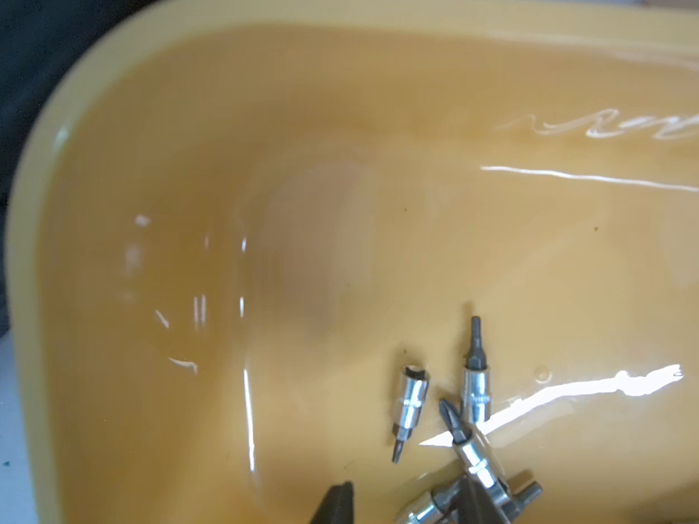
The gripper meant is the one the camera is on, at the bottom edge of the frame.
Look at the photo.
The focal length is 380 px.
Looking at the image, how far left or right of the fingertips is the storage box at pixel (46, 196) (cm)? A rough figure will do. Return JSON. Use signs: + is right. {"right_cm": -6}
